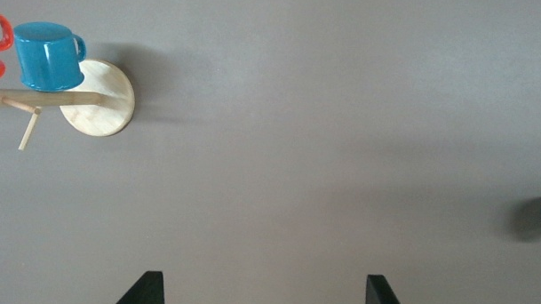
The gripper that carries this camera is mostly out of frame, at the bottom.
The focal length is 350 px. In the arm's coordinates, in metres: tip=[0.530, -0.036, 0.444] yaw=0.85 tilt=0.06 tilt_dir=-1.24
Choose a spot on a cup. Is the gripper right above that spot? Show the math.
Cup: pixel (50, 51)
Where the gripper would land: (289, 163)
Gap right in the picture ≈ -0.298 m
Gap up in the picture ≈ 0.172 m
Picture right, in the arm's axes = (cos(yaw), sin(yaw)) = (cos(0.85), sin(0.85)) = (0.660, 0.751)
Picture up, in the arm's axes = (-sin(yaw), cos(yaw)) = (-0.751, 0.660)
Move = gap right · picture right + gap up · picture up = -0.298 · (0.660, 0.751) + 0.172 · (-0.751, 0.660) = (-0.326, -0.110) m
New position = tip + move = (0.530, -0.036) + (-0.326, -0.110) = (0.204, -0.146) m
Distance to move = √((-0.326)² + (-0.110)²) = 0.344 m
Lined up (within 0.02 m)? 0.344 ≥ 0.02, so no
